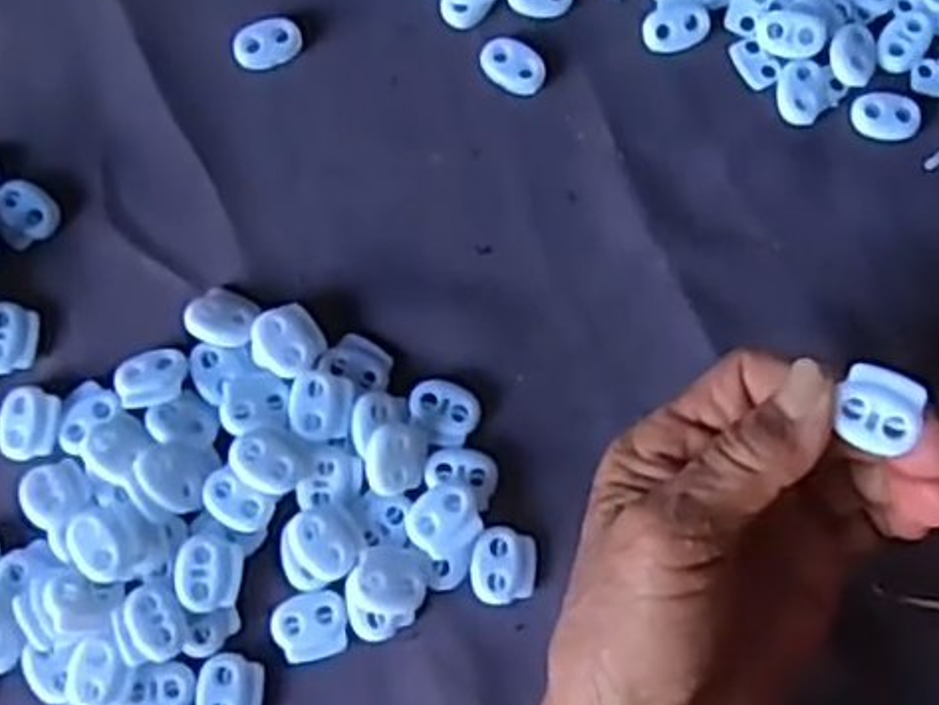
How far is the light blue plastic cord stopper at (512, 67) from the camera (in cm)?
38.7
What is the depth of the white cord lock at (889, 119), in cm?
38.2
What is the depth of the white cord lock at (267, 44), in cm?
38.6
